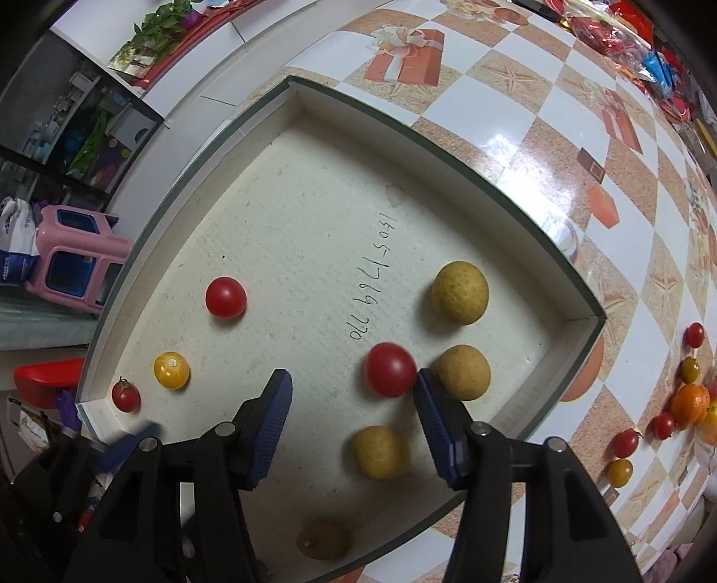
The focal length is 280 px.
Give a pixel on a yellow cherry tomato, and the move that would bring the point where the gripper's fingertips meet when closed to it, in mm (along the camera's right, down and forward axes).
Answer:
(171, 370), offset (-101, -1, -3)

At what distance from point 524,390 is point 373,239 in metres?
0.107

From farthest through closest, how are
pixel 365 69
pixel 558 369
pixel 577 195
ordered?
pixel 365 69 → pixel 577 195 → pixel 558 369

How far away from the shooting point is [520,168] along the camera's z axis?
127mm

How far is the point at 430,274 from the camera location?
12.6 cm

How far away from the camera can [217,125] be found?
2.764 feet

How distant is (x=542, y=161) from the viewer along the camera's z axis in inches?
4.90

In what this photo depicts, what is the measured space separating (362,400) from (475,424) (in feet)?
0.202

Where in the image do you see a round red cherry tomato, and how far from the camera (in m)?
(389, 369), 0.109 m

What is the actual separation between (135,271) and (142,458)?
0.397 ft

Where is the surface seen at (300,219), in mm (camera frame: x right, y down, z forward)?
(-27, -45, 138)

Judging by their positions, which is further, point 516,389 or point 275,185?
point 275,185

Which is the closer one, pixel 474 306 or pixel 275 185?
pixel 474 306

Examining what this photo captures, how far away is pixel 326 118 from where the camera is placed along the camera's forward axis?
0.134 meters

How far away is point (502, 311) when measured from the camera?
0.120 meters

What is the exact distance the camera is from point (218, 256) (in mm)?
144

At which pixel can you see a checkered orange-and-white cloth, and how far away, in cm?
(529, 112), 12.7 cm

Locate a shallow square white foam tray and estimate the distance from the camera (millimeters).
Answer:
[314,215], 136 millimeters

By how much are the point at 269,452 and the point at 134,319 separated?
14.9cm

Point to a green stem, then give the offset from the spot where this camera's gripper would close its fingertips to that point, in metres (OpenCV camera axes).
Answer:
(123,384), offset (-0.160, 0.018, 0.008)

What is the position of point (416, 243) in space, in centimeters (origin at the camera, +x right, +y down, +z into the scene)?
(3.1, -3.0, 12.8)

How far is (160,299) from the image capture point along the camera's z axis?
0.494 feet

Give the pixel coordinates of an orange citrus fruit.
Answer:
(690, 406)
